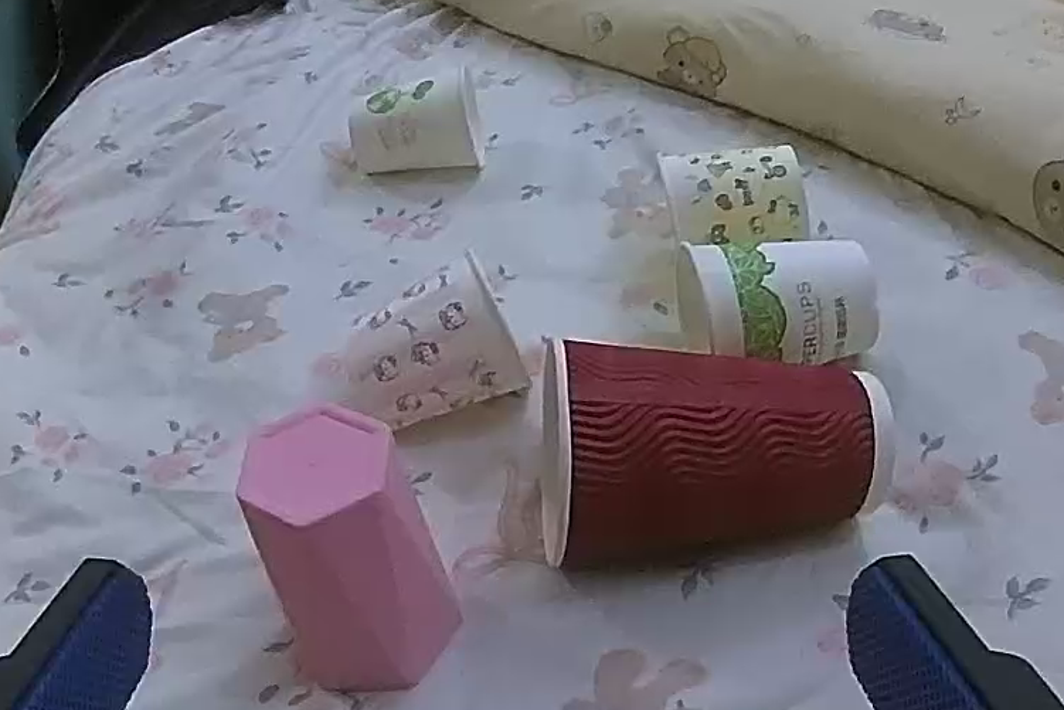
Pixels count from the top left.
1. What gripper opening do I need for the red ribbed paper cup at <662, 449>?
Approx. 6.8 centimetres
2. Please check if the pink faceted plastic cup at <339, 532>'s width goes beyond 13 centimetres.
No
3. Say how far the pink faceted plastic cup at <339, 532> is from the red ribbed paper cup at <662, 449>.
Approx. 11.1 centimetres
